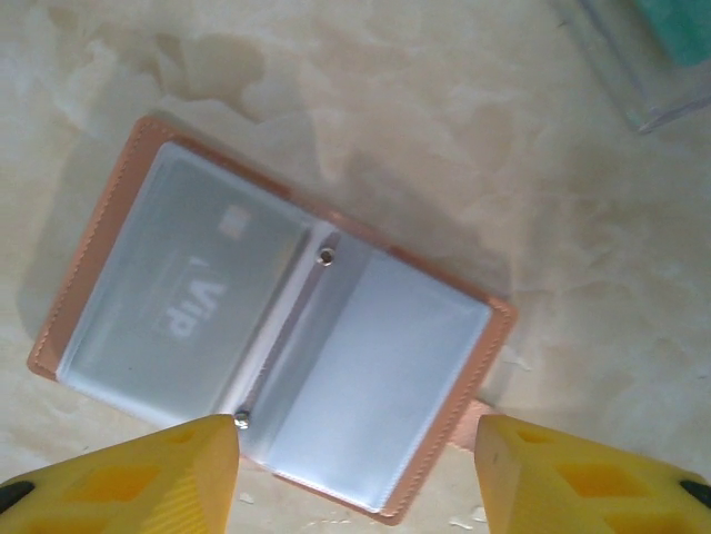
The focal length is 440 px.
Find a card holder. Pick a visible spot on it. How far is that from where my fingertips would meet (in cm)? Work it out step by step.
Where the fingertips would meet: pixel (358, 437), depth ≈ 9.3 cm
Card holder: pixel (220, 294), depth ≈ 15.7 cm
Ahead = object depth - fingertip depth = 15.7 - 9.3 = 6.4 cm
Right of the fingertips ≈ -4.9 cm
Down from the fingertips ≈ -2.7 cm
Straight-line distance = √(ahead² + right² + down²) = √(6.4² + (-4.9)² + (-2.7)²) = 8.5 cm
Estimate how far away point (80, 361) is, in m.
0.16
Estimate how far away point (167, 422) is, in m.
0.16
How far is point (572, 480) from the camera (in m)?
0.07
